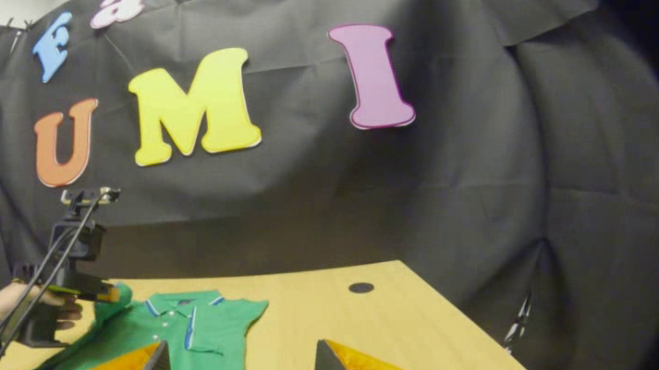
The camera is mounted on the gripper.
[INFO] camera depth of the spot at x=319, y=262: 71.8 cm
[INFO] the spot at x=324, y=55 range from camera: 66.3 cm
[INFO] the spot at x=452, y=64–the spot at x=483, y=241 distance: 50.2 cm
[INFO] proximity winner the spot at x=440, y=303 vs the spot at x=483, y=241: The spot at x=440, y=303
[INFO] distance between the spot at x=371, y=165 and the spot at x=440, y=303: 36.1 cm
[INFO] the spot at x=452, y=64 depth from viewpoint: 67.1 cm
